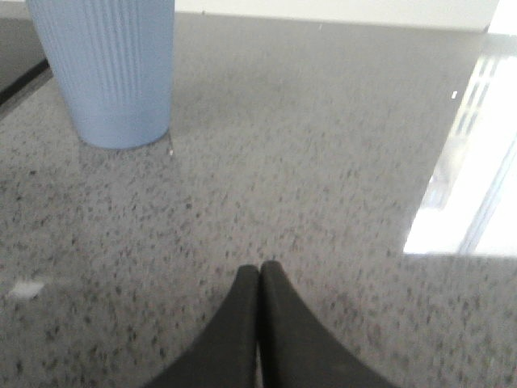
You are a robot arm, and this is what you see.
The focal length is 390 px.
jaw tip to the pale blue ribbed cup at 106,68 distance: 5.9 in
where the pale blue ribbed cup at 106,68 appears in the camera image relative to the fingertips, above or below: above
